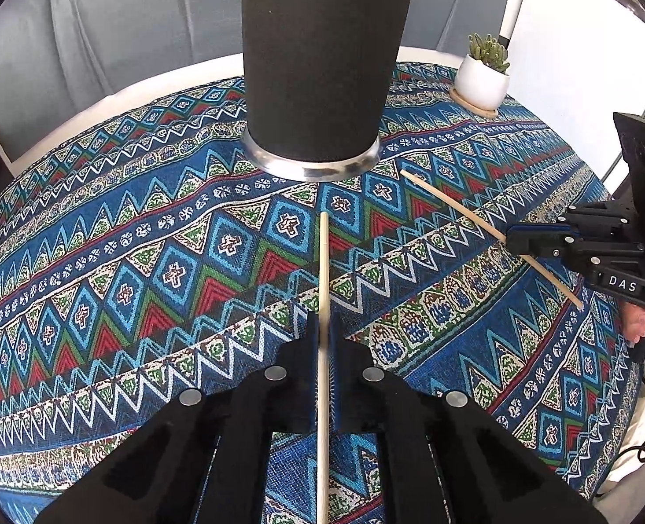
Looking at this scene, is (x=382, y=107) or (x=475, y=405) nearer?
(x=475, y=405)

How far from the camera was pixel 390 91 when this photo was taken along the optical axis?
0.285m

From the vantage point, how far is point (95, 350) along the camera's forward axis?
107 mm

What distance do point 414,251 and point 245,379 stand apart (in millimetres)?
123

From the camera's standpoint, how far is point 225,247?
0.486 ft

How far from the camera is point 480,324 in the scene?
0.138m

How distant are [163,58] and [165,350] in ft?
1.359

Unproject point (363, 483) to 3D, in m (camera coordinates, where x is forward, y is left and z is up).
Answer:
(0.093, -0.019, -0.102)

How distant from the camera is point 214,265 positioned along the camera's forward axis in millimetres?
142

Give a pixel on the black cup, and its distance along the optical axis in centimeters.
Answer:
(318, 65), 11.9 centimeters

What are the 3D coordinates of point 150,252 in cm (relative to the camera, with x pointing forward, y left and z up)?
(14.3, 10.6, 0.5)

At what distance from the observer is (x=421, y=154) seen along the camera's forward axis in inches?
8.36

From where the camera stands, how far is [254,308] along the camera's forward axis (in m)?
0.133

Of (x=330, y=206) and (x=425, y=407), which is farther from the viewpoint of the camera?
(x=330, y=206)

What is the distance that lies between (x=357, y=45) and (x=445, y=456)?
17.9 centimetres

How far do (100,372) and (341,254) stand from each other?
0.512 ft

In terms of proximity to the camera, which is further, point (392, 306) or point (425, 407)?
point (392, 306)

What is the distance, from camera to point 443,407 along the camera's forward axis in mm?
64
